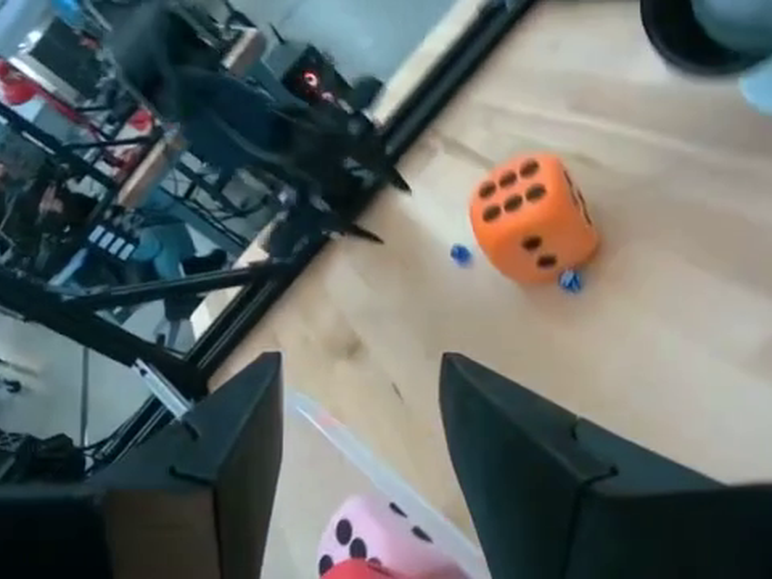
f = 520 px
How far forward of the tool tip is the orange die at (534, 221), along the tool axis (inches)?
roughly 12.1 inches
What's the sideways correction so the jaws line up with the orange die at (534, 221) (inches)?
6.2 inches to the right
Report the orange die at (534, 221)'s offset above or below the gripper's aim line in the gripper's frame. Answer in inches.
1.6 inches down
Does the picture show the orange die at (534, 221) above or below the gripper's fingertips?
above
